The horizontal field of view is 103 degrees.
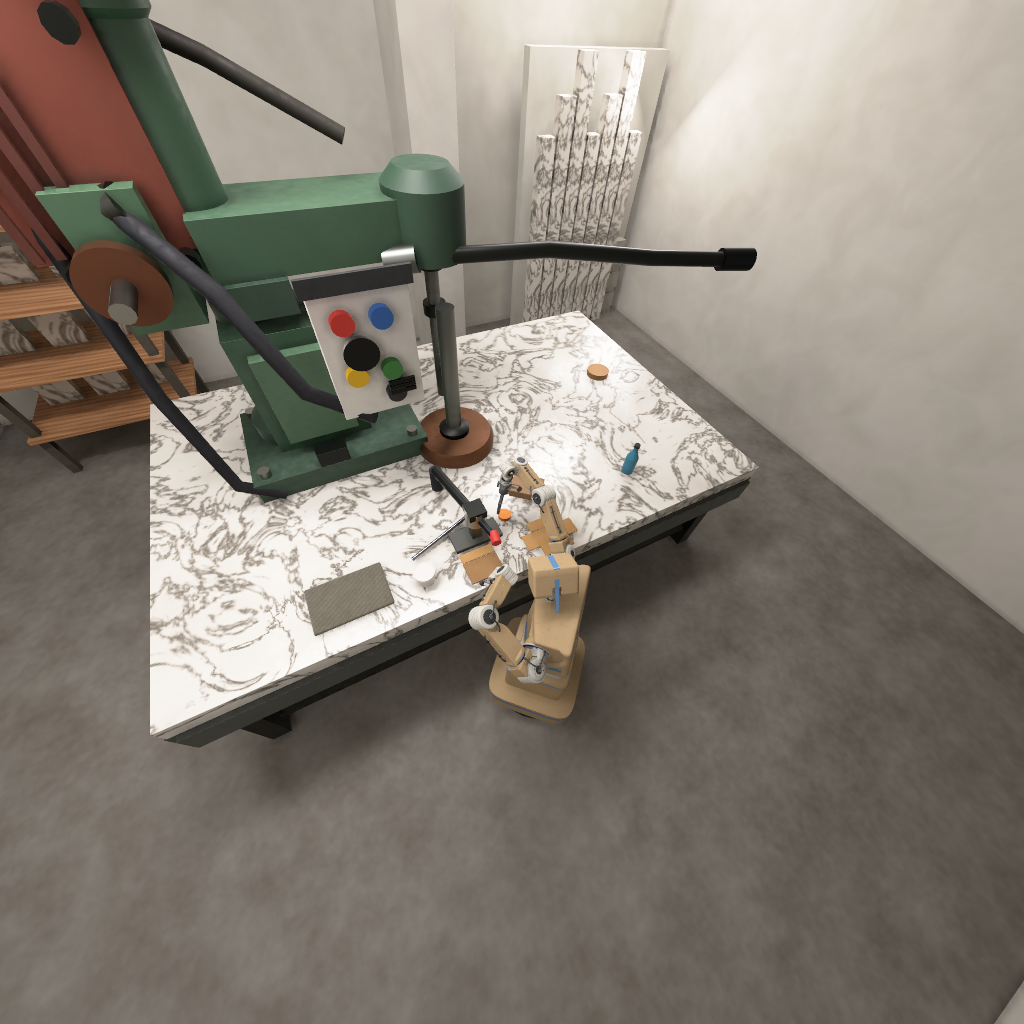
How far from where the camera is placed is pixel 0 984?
1.677 metres

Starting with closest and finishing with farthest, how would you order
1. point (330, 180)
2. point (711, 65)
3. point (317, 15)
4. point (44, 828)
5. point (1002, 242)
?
point (330, 180), point (44, 828), point (1002, 242), point (317, 15), point (711, 65)

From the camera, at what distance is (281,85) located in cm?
285.4

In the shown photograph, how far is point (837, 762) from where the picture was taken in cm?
233.4

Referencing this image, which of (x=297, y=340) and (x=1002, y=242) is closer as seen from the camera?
(x=297, y=340)

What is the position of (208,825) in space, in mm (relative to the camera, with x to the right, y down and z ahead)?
(-1530, 1580, 2015)

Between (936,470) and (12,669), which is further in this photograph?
(936,470)

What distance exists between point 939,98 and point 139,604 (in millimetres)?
5932

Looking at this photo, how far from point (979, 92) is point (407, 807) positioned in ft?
16.659

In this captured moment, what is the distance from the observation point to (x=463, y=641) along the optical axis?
263.4cm

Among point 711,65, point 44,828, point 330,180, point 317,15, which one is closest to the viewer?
point 330,180

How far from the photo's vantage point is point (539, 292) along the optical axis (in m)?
4.534

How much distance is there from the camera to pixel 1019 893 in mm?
2030

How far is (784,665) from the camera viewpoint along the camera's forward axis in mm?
2656

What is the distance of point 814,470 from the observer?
3.769m

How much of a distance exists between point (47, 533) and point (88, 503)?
0.307 m

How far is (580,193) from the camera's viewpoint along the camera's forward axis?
393.5 centimetres

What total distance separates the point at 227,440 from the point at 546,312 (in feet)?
12.242

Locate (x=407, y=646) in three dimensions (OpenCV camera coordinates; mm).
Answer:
(-509, 655, 1946)

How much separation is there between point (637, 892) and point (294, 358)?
302.1cm

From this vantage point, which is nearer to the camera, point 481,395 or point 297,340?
point 297,340

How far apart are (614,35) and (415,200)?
12.211ft

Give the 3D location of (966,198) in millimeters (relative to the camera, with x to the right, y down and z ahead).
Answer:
(2775, -1914, 2440)
